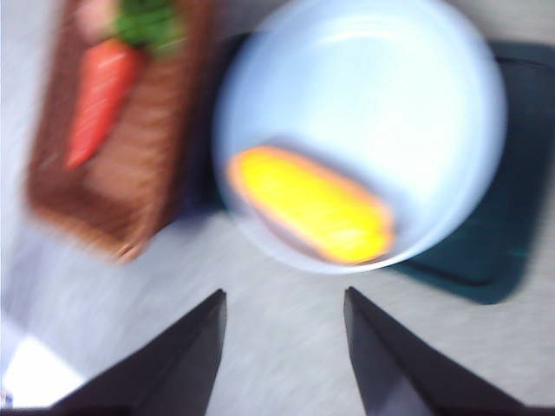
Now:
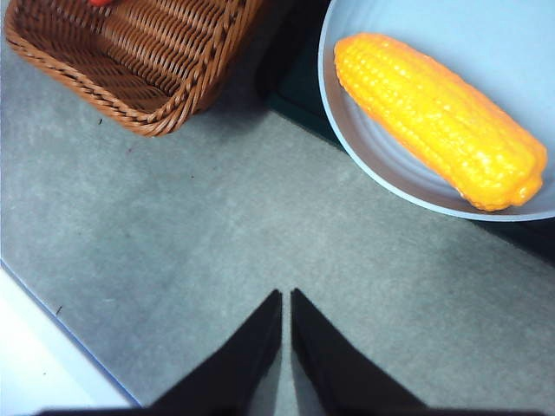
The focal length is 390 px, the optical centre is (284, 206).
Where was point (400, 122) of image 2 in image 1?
[286, 212]
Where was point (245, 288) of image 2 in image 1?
[230, 352]
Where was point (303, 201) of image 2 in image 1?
[253, 275]
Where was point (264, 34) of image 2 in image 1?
[199, 153]
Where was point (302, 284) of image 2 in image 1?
[267, 341]
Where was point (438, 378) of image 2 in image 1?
hidden
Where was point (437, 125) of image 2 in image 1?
[307, 211]
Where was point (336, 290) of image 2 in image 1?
[291, 340]
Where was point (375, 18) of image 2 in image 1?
[266, 126]
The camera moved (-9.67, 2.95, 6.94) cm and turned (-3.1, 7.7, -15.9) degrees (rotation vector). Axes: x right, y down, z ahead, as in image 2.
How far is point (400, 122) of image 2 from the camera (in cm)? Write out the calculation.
Same point in image 1: (286, 212)
Lens distortion: small
Without the rotation = (286, 212) rotated by (3.1, -7.7, 15.9) degrees = (235, 184)
Disparity in x = 235 - 400 = -165 px
Pixels from centre = 235 - 284 = -49 px
Depth = (focal length · move right - pixels from centre · move ahead) / disparity = (390 · (-9.67) - (-49) · 6.94) / (-165) = (-3771.3 - (-340.06)) / (-165) = -3431.24 / (-165) = 20.8 cm
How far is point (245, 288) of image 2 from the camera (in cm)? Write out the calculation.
Same point in image 1: (230, 352)
Lens distortion: small
Without the rotation = (230, 352) rotated by (3.1, -7.7, 15.9) degrees = (141, 305)
Disparity in x = 141 - 245 = -104 px
Pixels from centre = 141 - 284 = -143 px
Depth = (focal length · move right - pixels from centre · move ahead) / disparity = (390 · (-9.67) - (-143) · 6.94) / (-104) = (-3771.3 - (-992.42)) / (-104) = -2778.88 / (-104) = 26.7 cm
